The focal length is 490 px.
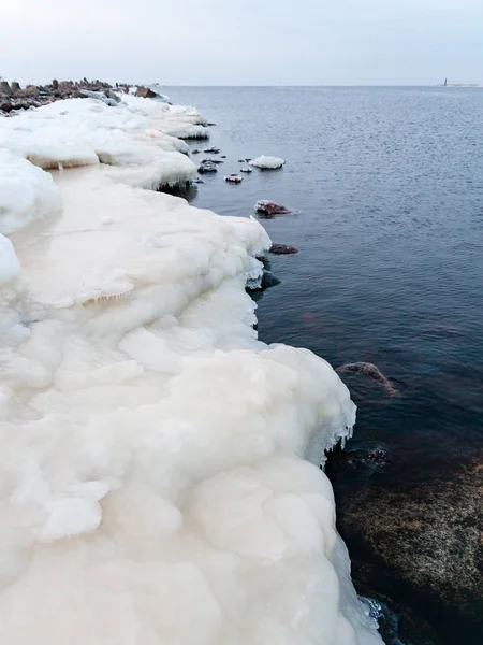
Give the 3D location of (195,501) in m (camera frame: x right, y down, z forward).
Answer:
(-0.49, 1.91, 5.27)

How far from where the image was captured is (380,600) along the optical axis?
6000 millimetres

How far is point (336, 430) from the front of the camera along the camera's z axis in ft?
26.5

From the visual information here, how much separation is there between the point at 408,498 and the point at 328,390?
1.95 meters

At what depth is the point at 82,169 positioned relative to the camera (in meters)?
23.9

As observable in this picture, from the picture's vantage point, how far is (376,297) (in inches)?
568

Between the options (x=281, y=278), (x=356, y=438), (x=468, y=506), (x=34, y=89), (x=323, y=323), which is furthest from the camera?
(x=34, y=89)

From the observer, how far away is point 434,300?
14109 mm

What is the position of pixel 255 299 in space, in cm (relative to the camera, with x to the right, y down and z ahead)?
(43, -68, 1454)

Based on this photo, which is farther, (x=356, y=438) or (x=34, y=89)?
(x=34, y=89)

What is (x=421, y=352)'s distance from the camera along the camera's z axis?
11.4 meters

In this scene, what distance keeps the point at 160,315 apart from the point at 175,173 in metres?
18.5

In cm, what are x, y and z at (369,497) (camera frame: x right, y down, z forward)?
(194, 263, 745)

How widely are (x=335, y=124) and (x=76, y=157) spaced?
50.3 meters

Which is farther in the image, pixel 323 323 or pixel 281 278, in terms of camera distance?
pixel 281 278

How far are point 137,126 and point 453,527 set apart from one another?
38945mm

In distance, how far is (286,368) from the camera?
23.7ft

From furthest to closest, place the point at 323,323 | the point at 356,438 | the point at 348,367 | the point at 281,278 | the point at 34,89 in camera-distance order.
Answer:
the point at 34,89 → the point at 281,278 → the point at 323,323 → the point at 348,367 → the point at 356,438

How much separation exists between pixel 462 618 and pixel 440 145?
1709 inches

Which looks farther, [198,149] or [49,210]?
[198,149]

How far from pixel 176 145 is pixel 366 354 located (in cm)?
2986

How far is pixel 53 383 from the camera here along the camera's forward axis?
6.75 metres

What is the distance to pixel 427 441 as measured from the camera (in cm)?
859
